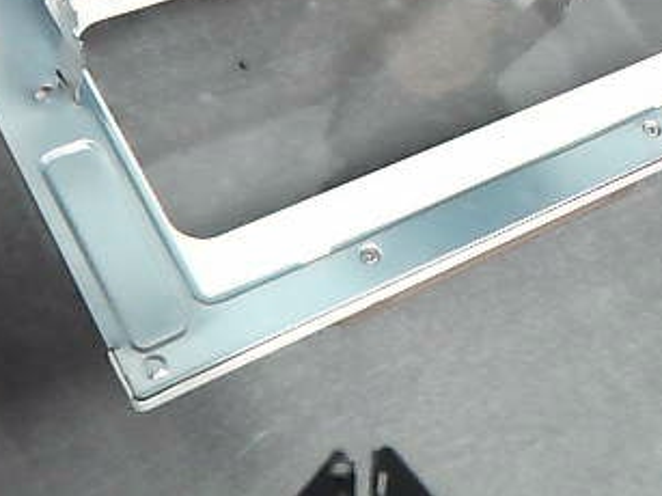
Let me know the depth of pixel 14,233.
33.5 centimeters.
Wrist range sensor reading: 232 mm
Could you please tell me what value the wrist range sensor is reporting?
232 mm
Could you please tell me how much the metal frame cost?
Sorry, the photo can't show that.
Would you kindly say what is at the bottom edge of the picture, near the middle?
It is the pair of dark tips of the gripper.
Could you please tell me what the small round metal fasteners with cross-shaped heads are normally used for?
Holding parts together
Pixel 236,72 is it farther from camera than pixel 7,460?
Yep.
